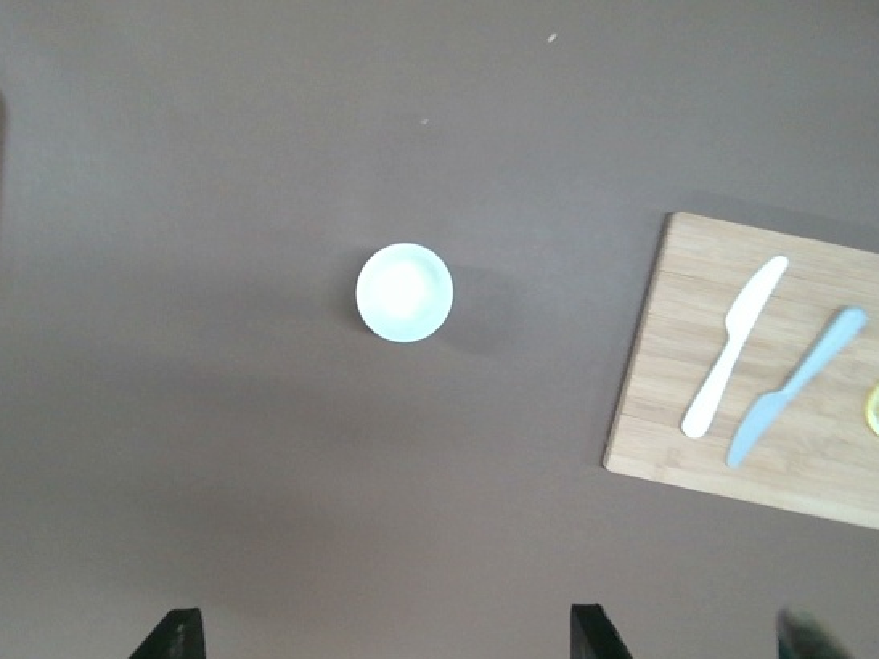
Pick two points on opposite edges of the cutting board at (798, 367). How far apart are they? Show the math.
True size ≈ 23.8 cm
Opposite edges: (769, 506), (825, 243)
Size in the image = √((825 − 769)² + (506 − 243)²) = 269 px
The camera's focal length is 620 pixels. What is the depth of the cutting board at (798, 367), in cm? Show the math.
Depth = focal length × true size ÷ size in the image = 620 × 23.8 ÷ 269 = 54.9 cm
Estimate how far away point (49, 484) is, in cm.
61.7
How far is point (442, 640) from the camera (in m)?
0.63
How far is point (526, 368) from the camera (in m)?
0.57
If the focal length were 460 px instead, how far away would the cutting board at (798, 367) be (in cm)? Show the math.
Depth = focal length × true size ÷ size in the image = 460 × 23.8 ÷ 269 = 40.7 cm
